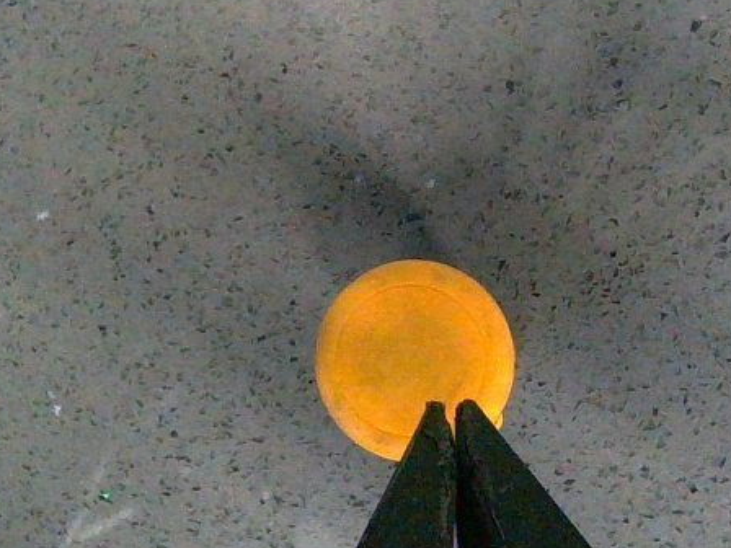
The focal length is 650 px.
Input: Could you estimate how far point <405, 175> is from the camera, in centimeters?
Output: approximately 18.2 cm
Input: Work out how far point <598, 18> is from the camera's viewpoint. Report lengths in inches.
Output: approximately 7.0 in
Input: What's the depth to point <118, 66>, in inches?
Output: approximately 7.9 in
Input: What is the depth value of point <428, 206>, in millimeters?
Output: approximately 180 mm
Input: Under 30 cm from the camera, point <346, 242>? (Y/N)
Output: Y
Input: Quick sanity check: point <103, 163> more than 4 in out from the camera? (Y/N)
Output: Y
